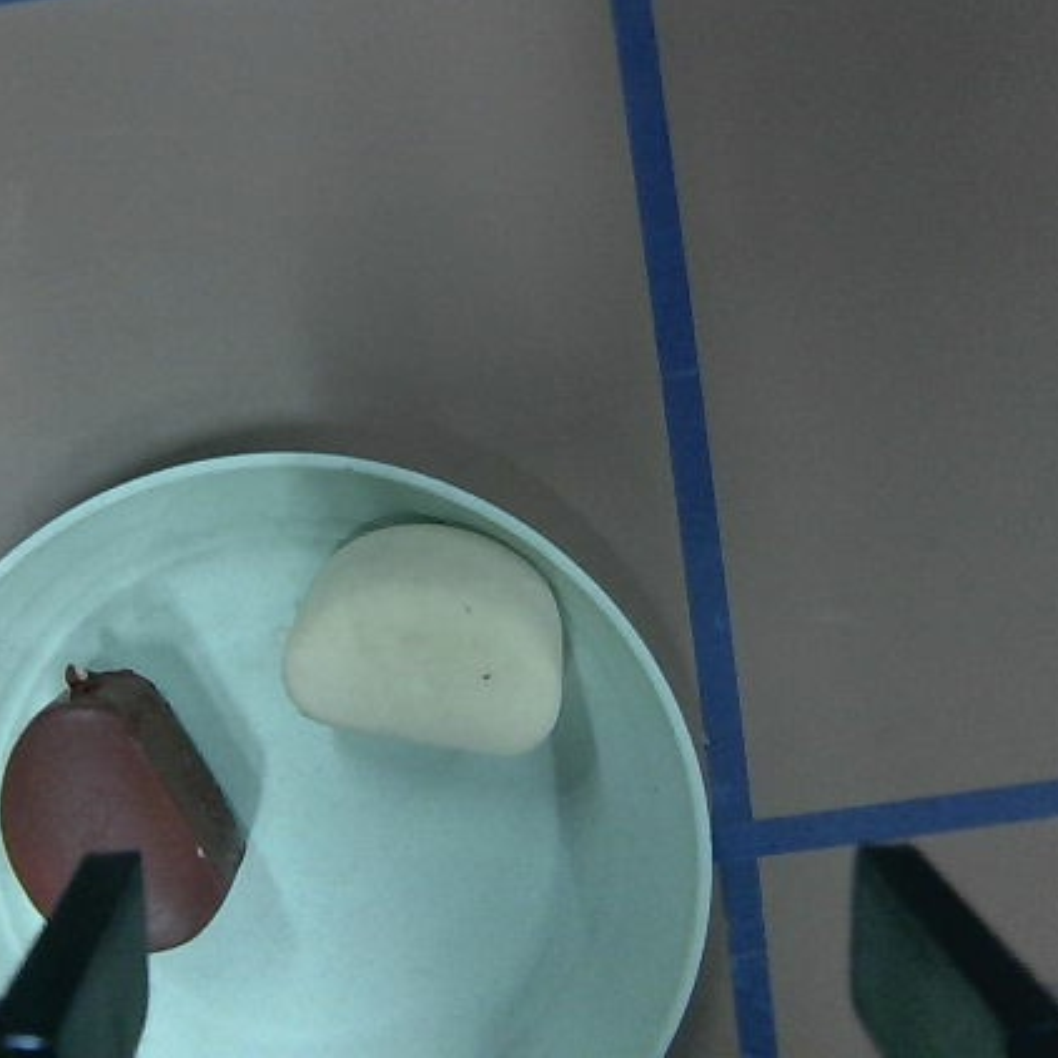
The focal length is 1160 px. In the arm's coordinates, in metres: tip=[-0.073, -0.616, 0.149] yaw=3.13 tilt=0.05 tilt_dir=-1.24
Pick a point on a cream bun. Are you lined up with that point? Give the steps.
Cream bun: pixel (424, 635)
Spot straight below the gripper: (464, 701)
Offset right in the image ≈ -0.009 m
Offset up in the image ≈ 0.015 m
Image right, in the arm's axes = (cos(yaw), sin(yaw)) = (cos(3.13), sin(3.13)) = (-1.000, 0.012)
Image up, in the arm's axes = (-sin(yaw), cos(yaw)) = (-0.012, -1.000)
Move = offset right * image right + offset up * image up = -0.009 * (-1.000, 0.012) + 0.015 * (-0.012, -1.000) = (0.009, -0.015) m
Target = tip + move = (-0.073, -0.616) + (0.009, -0.015) = (-0.064, -0.631) m
Distance to move = sqrt(0.009^2 + (-0.015)^2) = 0.017 m
Lined up (within 0.02 m)? 0.017 < 0.02, so yes
